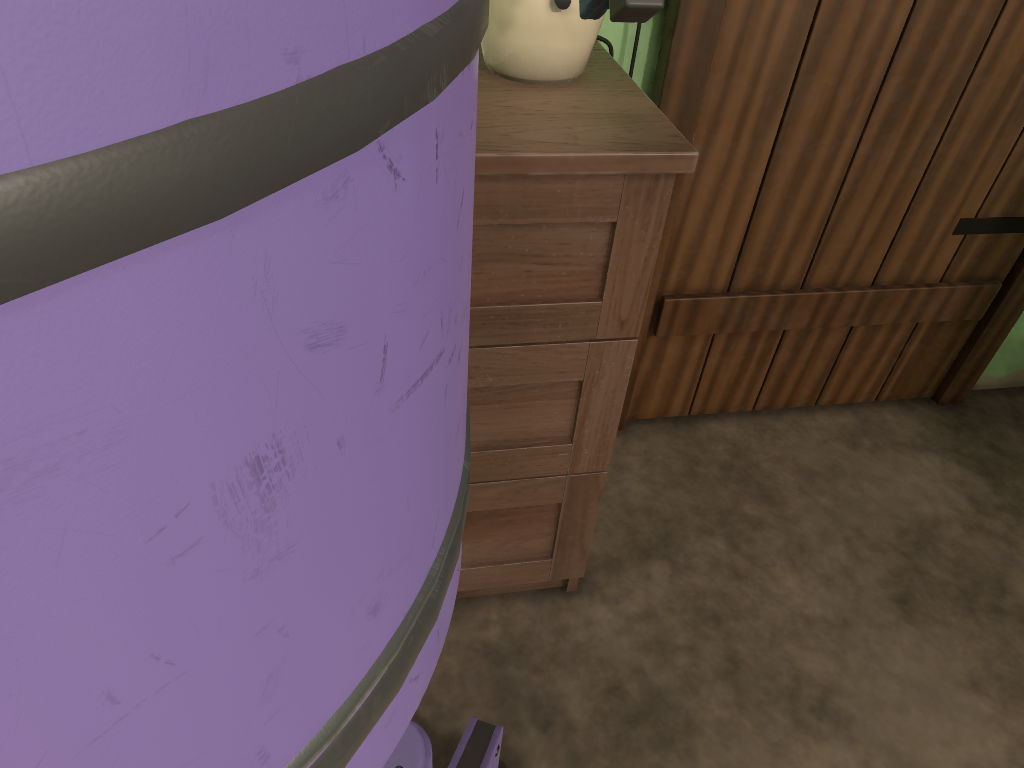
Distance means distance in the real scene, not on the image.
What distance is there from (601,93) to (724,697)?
35.46 inches

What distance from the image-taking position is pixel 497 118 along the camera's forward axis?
0.71 meters

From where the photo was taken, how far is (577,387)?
880 mm

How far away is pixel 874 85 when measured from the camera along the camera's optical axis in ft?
3.69

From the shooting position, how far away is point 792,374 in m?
1.54

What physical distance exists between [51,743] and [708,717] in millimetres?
1127

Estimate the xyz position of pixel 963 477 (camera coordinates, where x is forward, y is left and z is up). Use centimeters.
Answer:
(149.0, -96.1, -19.9)

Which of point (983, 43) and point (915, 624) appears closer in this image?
point (983, 43)

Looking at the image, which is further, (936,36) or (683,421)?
(683,421)

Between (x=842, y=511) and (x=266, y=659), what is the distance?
4.789 ft

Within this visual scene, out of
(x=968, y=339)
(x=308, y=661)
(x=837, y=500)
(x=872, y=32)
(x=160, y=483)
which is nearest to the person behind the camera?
(x=160, y=483)

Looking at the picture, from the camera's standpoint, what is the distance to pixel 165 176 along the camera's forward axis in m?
0.07

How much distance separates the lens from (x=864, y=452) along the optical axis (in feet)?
5.01

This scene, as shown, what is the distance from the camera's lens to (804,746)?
41.05 inches

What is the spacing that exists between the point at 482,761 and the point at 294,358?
29.24 inches

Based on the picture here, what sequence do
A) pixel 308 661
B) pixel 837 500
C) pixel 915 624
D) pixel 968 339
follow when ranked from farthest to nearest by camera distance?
pixel 968 339
pixel 837 500
pixel 915 624
pixel 308 661

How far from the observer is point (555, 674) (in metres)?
1.10

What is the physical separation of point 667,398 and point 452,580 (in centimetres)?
132.2

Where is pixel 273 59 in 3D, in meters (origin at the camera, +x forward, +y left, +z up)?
(0.081, 0.028, 0.038)

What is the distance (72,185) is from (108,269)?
0.01 m

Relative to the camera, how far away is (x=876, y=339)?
4.959 ft

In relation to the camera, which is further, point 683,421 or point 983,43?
point 683,421

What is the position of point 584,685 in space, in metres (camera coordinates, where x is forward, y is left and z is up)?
(1.091, -0.113, -0.470)
